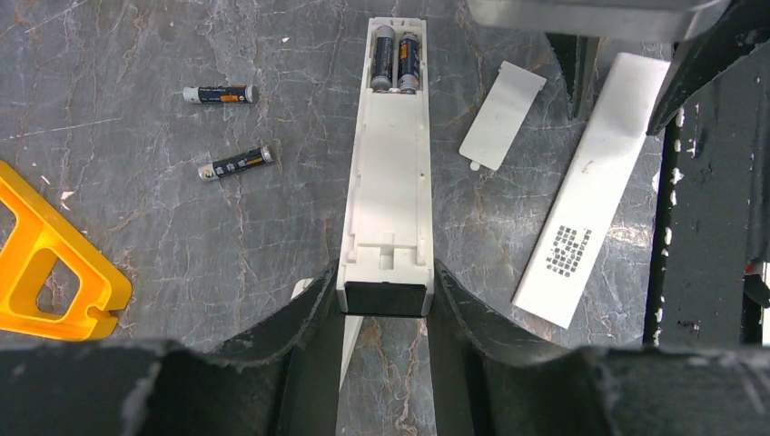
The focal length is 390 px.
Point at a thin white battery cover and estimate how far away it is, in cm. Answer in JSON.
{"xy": [501, 113], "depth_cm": 21.7}
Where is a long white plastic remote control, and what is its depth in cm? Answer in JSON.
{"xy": [385, 182], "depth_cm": 13.9}
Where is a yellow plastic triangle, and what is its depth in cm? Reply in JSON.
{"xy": [46, 263], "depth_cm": 21.9}
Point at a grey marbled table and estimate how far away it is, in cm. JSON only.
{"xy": [137, 228], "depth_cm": 22.4}
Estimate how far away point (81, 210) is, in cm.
22.9
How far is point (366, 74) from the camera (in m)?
0.173
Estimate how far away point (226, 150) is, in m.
0.229
